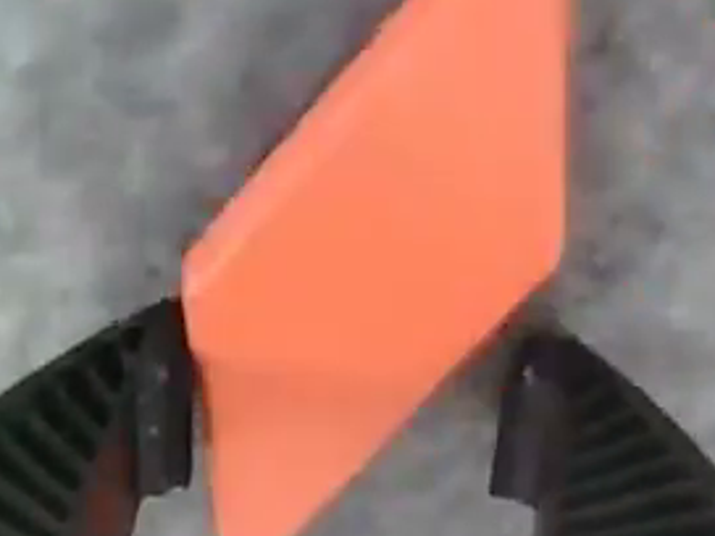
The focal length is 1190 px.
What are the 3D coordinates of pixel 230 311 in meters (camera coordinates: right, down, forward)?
(-0.012, 0.004, 0.110)

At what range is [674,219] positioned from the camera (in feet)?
0.392

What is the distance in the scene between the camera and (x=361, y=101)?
0.328 ft

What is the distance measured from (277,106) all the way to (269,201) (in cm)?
1.1

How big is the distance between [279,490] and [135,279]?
25 mm

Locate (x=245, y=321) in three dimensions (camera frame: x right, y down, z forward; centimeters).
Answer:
(-1.0, 0.5, 11.0)

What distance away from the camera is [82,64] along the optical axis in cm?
10.7

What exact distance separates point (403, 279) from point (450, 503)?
0.034m

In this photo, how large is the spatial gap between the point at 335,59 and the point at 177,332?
30 mm

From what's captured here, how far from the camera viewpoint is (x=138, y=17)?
10.6 cm

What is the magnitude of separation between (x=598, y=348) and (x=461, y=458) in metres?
0.018

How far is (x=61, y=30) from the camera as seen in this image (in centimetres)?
10.6

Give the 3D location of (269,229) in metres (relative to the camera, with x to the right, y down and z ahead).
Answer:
(-0.008, -0.003, 0.106)

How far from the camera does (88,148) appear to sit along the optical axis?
11.1 cm

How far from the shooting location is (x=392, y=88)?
0.327ft

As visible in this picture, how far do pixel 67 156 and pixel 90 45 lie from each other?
1.1 centimetres

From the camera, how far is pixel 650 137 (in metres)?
0.116

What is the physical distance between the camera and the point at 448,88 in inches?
3.94
